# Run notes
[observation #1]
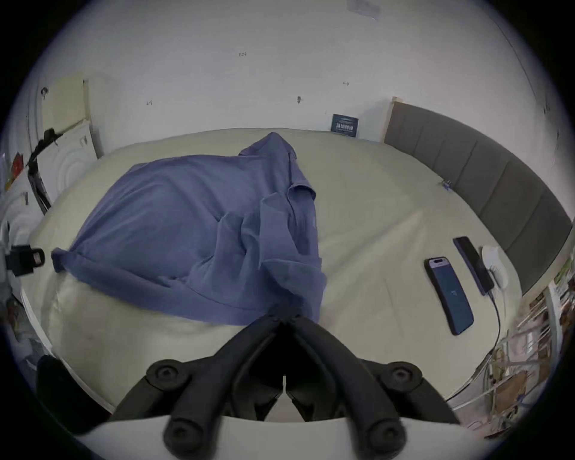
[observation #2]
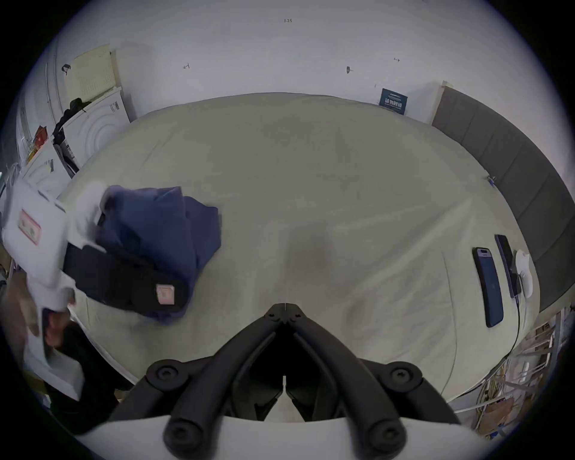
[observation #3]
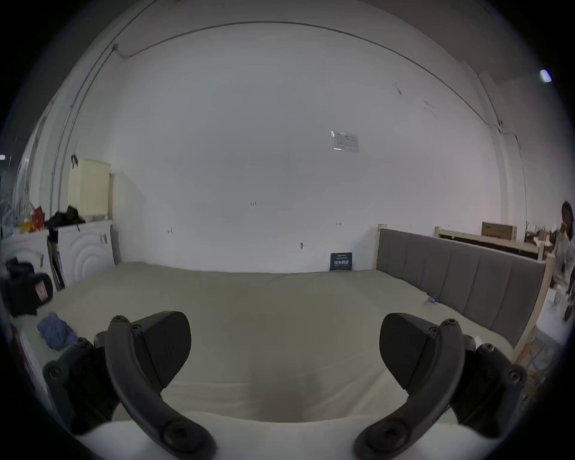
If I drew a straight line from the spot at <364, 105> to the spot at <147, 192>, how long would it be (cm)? 193.6
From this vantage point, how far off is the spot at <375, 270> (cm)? 110.3
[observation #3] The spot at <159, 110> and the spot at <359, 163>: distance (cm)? 173.1
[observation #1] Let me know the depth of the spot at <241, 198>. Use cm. 30.4
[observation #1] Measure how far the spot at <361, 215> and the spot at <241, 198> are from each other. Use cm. 23.0
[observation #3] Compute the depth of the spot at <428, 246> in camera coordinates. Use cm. 66.6
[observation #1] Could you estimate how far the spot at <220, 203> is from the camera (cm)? 28.6
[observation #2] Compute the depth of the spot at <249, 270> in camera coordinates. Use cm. 17.2
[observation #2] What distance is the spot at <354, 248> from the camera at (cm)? 18.8
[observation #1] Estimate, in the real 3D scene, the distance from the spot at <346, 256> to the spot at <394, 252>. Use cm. 9.3
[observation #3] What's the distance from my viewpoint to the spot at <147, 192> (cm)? 101.6
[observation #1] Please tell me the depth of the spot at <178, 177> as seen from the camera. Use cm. 33.9
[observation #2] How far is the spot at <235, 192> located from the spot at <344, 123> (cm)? 39.5
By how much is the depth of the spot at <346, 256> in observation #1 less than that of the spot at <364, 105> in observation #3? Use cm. 88.9
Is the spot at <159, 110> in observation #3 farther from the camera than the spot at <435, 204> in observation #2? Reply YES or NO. YES
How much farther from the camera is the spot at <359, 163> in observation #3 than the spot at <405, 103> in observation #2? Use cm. 49.9
